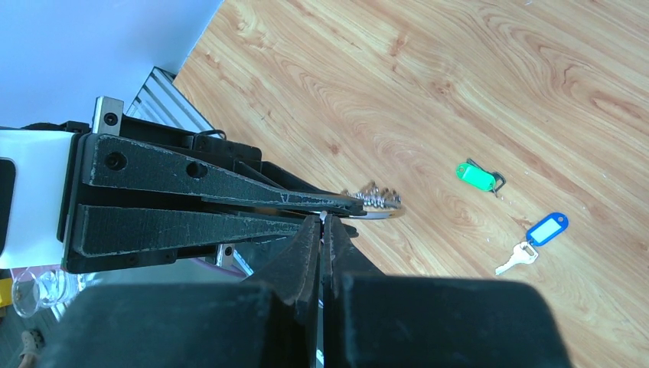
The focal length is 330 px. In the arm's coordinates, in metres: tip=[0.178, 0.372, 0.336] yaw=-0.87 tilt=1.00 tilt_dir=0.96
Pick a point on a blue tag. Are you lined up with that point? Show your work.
Blue tag: at (550, 226)
Where the gripper would land, going straight down: (410, 210)
Offset right in the picture ≈ 0.159 m
Offset up in the picture ≈ -0.019 m
Picture right, in the arm's axes = (cos(yaw), sin(yaw)) = (cos(-0.87), sin(-0.87)) = (0.645, -0.764)
Picture up, in the arm's axes = (-sin(yaw), cos(yaw)) = (0.764, 0.645)
Move = offset right × picture right + offset up × picture up = 0.159 × (0.645, -0.764) + (-0.019) × (0.764, 0.645) = (0.088, -0.134) m
Goal = tip + move = (0.178, 0.372) + (0.088, -0.134) = (0.266, 0.238) m
Length of the move = √(0.088² + (-0.134)²) = 0.160 m
Lined up (within 0.02 m)? 0.160 ≥ 0.02, so no
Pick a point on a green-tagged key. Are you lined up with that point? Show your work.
Green-tagged key: at (483, 179)
Where the gripper would land, going straight down: (410, 210)
Offset right in the picture ≈ 0.090 m
Offset up in the picture ≈ 0.038 m
Picture right, in the arm's axes = (cos(yaw), sin(yaw)) = (cos(-0.87), sin(-0.87)) = (0.645, -0.764)
Picture up, in the arm's axes = (-sin(yaw), cos(yaw)) = (0.764, 0.645)
Move = offset right × picture right + offset up × picture up = 0.090 × (0.645, -0.764) + 0.038 × (0.764, 0.645) = (0.087, -0.044) m
Goal = tip + move = (0.178, 0.372) + (0.087, -0.044) = (0.265, 0.328) m
Length of the move = √(0.087² + (-0.044)²) = 0.097 m
Lined up (within 0.02 m)? 0.097 ≥ 0.02, so no
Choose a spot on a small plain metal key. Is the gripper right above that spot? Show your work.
Small plain metal key: at (521, 257)
Where the gripper would land, going straight down: (410, 210)
Offset right in the picture ≈ 0.128 m
Offset up in the picture ≈ -0.056 m
Picture right, in the arm's axes = (cos(yaw), sin(yaw)) = (cos(-0.87), sin(-0.87)) = (0.645, -0.764)
Picture up, in the arm's axes = (-sin(yaw), cos(yaw)) = (0.764, 0.645)
Move = offset right × picture right + offset up × picture up = 0.128 × (0.645, -0.764) + (-0.056) × (0.764, 0.645) = (0.040, -0.134) m
Goal = tip + move = (0.178, 0.372) + (0.040, -0.134) = (0.218, 0.238) m
Length of the move = √(0.040² + (-0.134)²) = 0.140 m
Lined up (within 0.02 m)? 0.140 ≥ 0.02, so no
